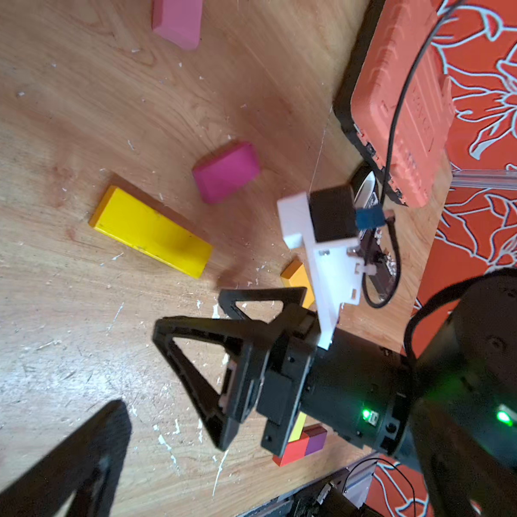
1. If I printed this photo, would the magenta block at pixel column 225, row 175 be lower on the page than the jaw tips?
no
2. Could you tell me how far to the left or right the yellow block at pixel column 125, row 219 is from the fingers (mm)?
left by 98
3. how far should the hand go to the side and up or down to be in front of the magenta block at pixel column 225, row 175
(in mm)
left by 37 / up by 30
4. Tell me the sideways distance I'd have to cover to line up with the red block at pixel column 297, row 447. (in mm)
right by 41
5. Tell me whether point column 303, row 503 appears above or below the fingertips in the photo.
below
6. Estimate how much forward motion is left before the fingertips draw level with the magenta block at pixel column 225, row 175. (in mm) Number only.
187
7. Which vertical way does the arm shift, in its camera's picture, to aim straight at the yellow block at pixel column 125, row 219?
up
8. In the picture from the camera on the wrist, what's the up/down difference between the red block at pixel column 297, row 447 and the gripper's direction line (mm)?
down by 343
